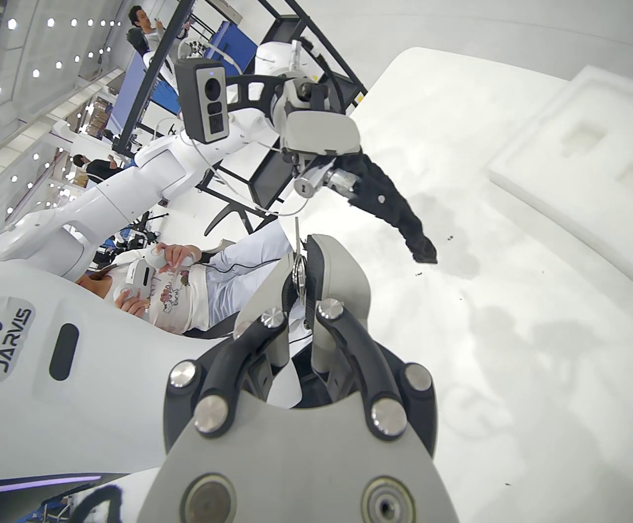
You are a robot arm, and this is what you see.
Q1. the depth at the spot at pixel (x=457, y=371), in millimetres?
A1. 350 mm

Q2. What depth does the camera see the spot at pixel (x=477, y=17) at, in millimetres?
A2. 1076 mm

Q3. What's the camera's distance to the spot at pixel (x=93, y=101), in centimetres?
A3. 450.9 cm

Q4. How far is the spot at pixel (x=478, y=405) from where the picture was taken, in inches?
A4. 12.6 in

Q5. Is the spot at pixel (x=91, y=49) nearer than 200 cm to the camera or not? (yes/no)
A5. no

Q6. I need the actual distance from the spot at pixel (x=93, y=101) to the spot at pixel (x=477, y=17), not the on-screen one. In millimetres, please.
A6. 6591 mm

